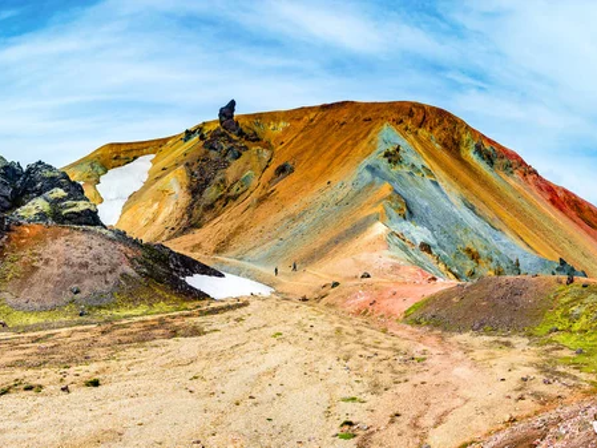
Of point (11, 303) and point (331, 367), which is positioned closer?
point (331, 367)

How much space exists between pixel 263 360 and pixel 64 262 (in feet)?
93.0

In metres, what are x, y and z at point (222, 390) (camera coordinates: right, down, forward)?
(-3.31, 7.30, 28.09)

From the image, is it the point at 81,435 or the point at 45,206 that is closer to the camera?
the point at 81,435

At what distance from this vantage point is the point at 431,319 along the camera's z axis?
44805 millimetres

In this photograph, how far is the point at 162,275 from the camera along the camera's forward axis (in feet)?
200

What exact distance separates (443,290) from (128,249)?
30209 mm

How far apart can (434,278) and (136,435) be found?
146ft

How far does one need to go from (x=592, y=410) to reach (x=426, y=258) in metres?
60.7

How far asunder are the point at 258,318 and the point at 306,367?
17480mm

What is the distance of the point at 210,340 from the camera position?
3960cm

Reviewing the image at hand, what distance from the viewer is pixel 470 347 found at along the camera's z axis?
35.9m

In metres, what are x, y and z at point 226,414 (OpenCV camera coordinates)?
(-2.73, 7.26, 24.43)

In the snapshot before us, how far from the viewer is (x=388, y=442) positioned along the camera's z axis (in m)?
20.8

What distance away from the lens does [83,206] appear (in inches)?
2755

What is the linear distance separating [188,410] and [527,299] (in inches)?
1001

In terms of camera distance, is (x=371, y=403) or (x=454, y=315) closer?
(x=371, y=403)

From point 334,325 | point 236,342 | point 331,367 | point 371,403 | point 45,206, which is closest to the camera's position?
point 371,403

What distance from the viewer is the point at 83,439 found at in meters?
21.1

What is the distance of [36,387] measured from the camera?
27.9 metres

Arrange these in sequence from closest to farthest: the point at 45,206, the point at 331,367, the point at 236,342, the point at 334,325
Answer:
the point at 331,367 < the point at 236,342 < the point at 334,325 < the point at 45,206

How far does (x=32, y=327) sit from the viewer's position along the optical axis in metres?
45.3

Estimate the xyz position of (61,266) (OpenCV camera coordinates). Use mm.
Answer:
(-19973, 3604, 54804)
